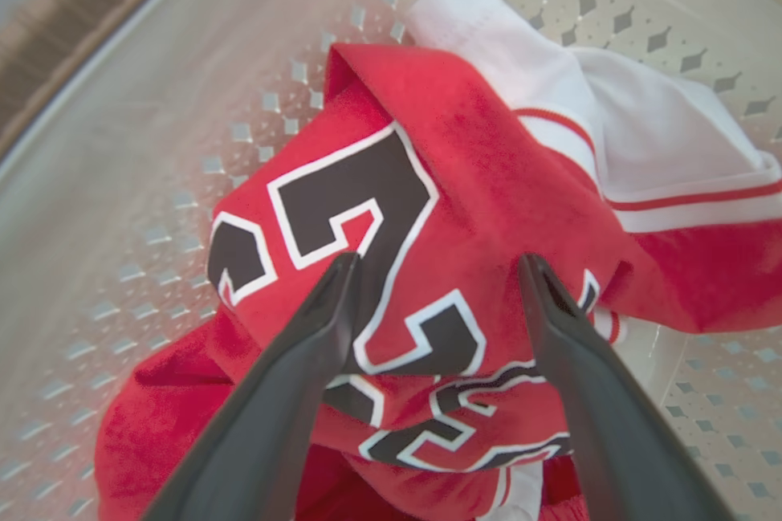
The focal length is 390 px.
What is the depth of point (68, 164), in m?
0.121
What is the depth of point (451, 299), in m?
0.101
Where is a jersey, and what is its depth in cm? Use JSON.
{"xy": [498, 146], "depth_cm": 10.9}
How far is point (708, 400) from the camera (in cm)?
17.7
